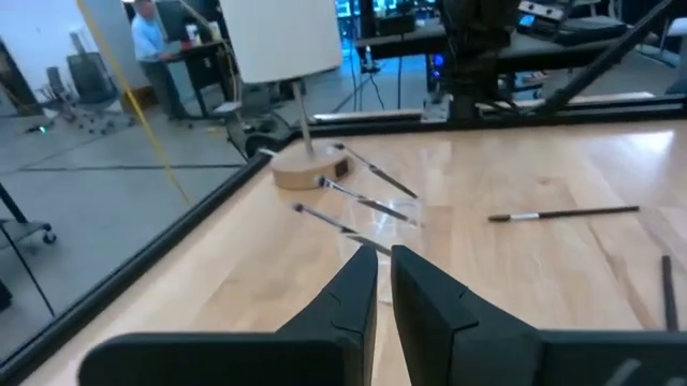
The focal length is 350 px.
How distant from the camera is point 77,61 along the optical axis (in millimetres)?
5183

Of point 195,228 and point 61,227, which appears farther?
point 61,227

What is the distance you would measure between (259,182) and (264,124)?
2355mm

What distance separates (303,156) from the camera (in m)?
0.594

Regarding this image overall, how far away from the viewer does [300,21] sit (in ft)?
1.462

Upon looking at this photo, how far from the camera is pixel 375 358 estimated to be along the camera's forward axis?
0.879ft

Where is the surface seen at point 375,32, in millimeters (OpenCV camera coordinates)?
(94, -534, 1129)

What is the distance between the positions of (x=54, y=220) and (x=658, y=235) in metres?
3.500

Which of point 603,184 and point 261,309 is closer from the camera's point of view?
point 261,309

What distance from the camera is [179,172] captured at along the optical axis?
3206 mm

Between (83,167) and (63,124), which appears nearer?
(83,167)

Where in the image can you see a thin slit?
(383, 257)

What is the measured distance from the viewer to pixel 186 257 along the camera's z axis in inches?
16.93

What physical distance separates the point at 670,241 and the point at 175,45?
4668mm

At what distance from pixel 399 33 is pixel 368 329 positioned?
3.814 feet

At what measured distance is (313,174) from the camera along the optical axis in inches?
21.28

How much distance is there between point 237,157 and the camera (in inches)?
130.54

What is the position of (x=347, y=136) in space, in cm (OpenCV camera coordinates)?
(0.2, -12.7, 74.1)
